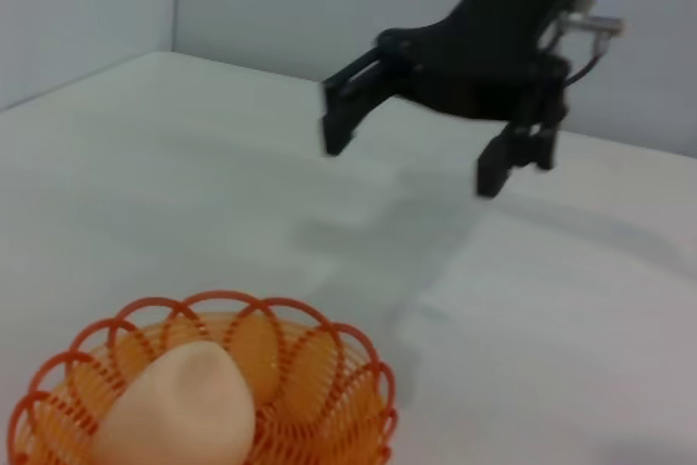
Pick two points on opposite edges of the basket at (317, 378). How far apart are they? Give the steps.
Actual size ≈ 13.8 cm
Edges: (14, 414), (396, 414)
Size in pixels = 396 − 14 = 382 px
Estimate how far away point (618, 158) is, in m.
0.792
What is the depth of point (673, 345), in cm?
49.7
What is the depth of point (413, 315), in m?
0.493
